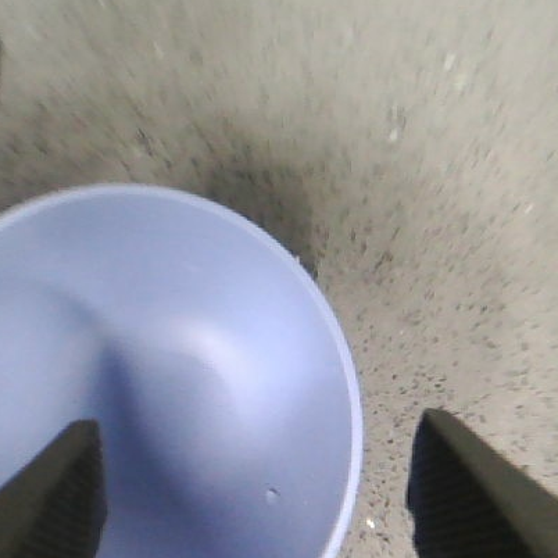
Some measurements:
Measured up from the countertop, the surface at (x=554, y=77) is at 0mm.
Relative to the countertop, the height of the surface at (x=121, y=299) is 21mm.
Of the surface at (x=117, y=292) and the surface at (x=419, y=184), the surface at (x=419, y=184) is lower.
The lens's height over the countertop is 270mm.
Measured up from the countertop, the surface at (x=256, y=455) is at 17mm.
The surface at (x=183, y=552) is 27mm above the countertop.
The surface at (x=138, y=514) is 16mm above the countertop.
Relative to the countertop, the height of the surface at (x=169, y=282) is 26mm.
